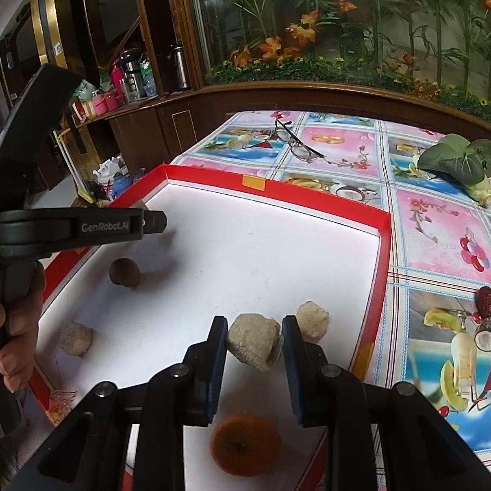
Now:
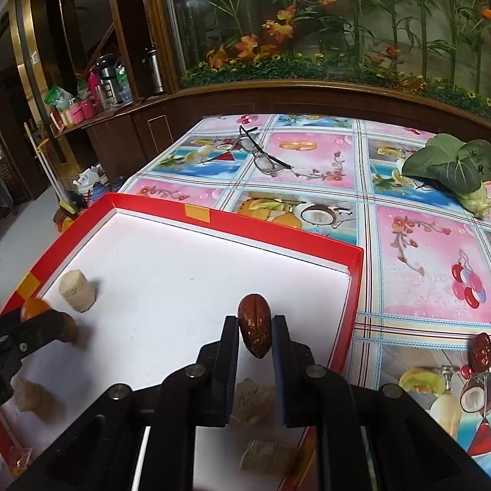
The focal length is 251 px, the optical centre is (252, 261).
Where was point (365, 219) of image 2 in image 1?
[388, 199]
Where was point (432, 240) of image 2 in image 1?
[443, 219]
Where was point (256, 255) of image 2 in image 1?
[302, 219]
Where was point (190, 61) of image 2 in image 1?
[214, 59]
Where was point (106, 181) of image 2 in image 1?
[127, 172]
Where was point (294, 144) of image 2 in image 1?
[324, 137]
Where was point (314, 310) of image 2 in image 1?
[354, 259]
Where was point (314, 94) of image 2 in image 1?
[334, 96]
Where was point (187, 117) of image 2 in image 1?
[211, 113]
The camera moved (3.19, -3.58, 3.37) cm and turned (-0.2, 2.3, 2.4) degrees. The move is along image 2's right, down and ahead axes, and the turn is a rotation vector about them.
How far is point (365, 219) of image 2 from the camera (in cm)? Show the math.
In image 1: (388, 199)
Lens distortion: too large to triangulate
Depth by eye ~ 20.8 cm
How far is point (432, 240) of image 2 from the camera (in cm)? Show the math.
In image 1: (443, 219)
Lens distortion: too large to triangulate
Depth by eye ~ 18.2 cm
